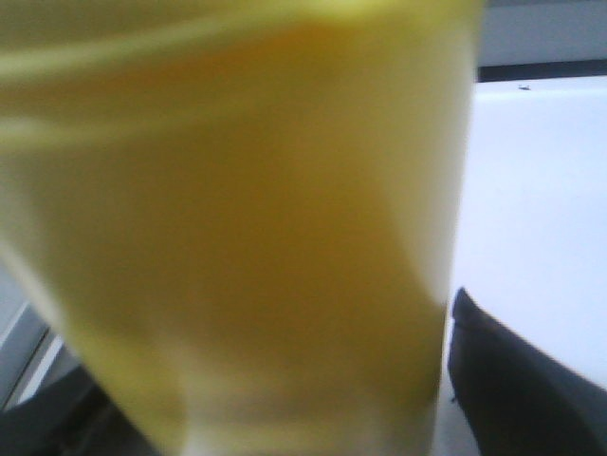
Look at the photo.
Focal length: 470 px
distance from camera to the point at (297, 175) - 12.5 centimetres
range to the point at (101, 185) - 12.9 centimetres
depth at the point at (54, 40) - 16.9 centimetres
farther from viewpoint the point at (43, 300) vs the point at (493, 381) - the point at (43, 300)
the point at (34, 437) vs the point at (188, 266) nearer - the point at (34, 437)
